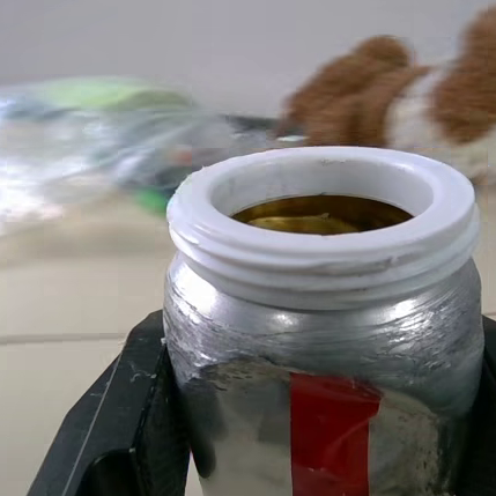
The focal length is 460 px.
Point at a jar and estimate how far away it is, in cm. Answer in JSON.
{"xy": [324, 347], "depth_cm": 5.6}
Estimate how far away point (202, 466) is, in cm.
7.5
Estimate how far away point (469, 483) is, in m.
0.071
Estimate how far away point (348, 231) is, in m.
0.076
